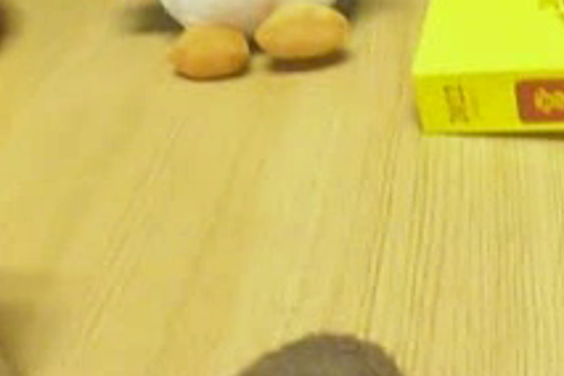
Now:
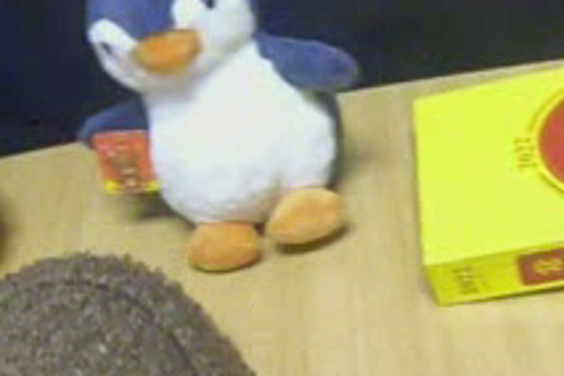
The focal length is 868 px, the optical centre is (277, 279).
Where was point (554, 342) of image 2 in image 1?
[546, 187]
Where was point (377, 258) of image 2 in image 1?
[370, 87]
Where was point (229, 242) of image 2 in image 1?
[215, 46]
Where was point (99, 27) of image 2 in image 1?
out of view
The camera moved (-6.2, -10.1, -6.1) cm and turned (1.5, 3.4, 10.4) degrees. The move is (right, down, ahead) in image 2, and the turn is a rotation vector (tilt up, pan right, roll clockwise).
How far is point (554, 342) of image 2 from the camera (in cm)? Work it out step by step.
In image 1: (546, 187)
Lens distortion: too large to triangulate
Depth ≈ 46.5 cm
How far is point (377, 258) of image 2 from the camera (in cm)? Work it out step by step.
In image 1: (370, 87)
Lens distortion: too large to triangulate
Depth ≈ 54.3 cm
